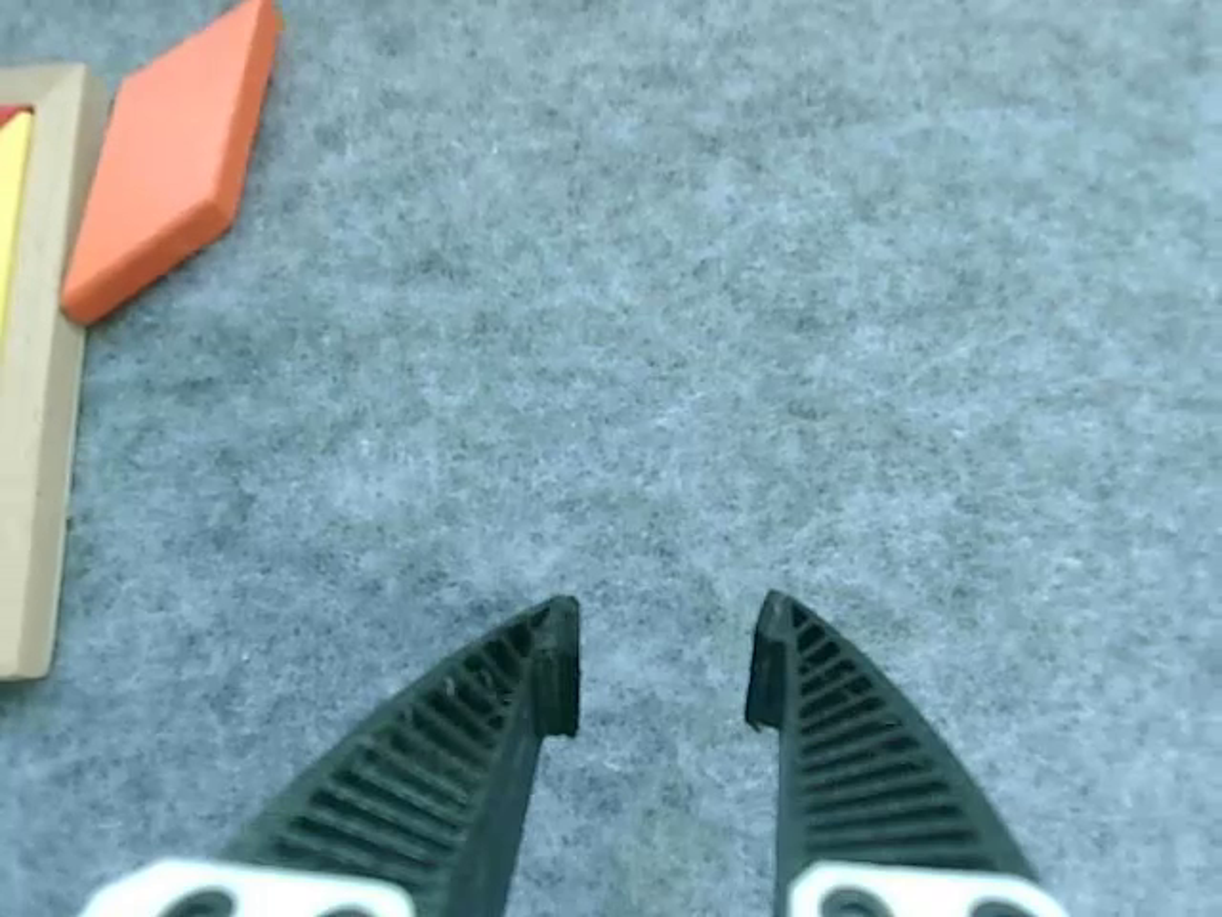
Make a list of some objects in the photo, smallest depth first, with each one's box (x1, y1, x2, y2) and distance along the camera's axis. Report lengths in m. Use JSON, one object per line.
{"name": "orange rhombus block", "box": [61, 0, 281, 325], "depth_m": 0.163}
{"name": "yellow block", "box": [0, 113, 32, 344], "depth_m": 0.168}

